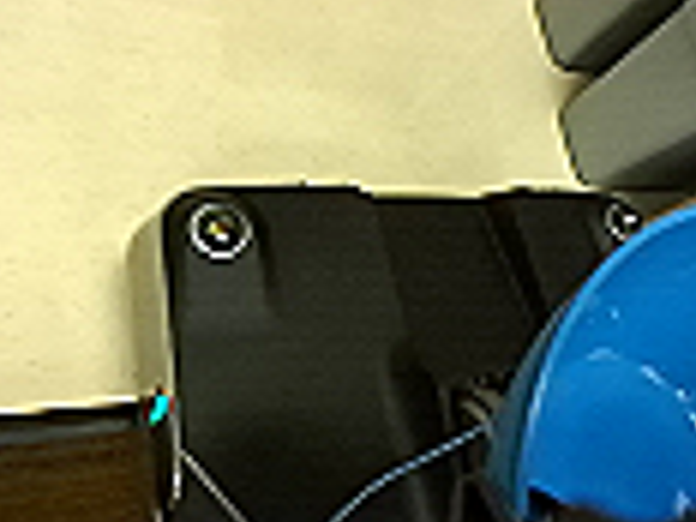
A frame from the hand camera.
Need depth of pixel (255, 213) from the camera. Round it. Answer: approximately 56 centimeters
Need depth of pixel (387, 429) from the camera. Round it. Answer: approximately 49 centimeters
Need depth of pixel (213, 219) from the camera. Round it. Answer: approximately 53 centimeters
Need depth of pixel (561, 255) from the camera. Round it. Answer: approximately 67 centimeters
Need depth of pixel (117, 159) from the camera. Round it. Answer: approximately 85 centimeters
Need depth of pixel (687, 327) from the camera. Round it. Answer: approximately 17 centimeters
